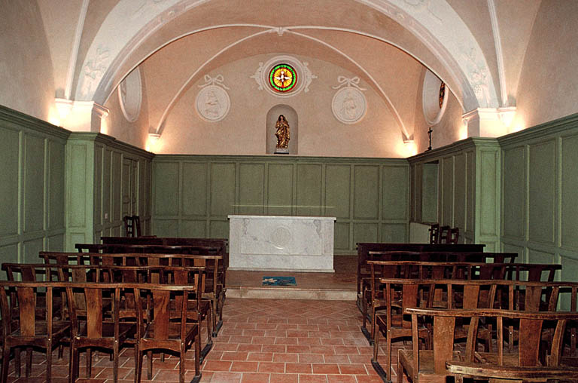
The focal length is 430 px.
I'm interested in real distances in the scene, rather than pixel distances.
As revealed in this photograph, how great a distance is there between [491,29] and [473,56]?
56 centimetres

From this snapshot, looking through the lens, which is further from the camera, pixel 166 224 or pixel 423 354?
pixel 166 224

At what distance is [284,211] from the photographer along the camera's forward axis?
12.3 metres

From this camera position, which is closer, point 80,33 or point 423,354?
point 423,354

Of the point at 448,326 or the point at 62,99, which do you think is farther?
the point at 62,99

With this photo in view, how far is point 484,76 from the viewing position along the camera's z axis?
7840 millimetres

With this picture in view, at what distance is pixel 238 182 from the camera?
12.3m

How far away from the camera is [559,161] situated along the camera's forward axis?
19.3ft

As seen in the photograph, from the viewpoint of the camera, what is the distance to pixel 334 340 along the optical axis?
17.3 ft

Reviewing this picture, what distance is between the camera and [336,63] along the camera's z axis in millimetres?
12352

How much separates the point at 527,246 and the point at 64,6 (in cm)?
828

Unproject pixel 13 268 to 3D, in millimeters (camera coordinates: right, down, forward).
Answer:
(-2639, 733, 4129)

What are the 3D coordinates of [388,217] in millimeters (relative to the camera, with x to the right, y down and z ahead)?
(2834, 738, 12234)

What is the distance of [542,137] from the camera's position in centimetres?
632

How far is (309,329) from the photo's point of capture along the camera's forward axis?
5672mm

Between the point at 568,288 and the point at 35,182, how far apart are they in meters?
7.35

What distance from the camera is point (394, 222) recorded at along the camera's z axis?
1221 centimetres

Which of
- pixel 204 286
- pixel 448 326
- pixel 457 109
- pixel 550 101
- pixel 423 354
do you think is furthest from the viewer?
pixel 457 109

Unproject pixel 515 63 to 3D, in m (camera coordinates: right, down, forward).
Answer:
(3.94, -2.22, 7.50)

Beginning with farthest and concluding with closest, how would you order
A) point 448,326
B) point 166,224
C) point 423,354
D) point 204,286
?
point 166,224 → point 204,286 → point 423,354 → point 448,326

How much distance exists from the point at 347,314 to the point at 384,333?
7.63ft

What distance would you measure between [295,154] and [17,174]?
7.80 m

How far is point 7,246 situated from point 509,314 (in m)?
5.92
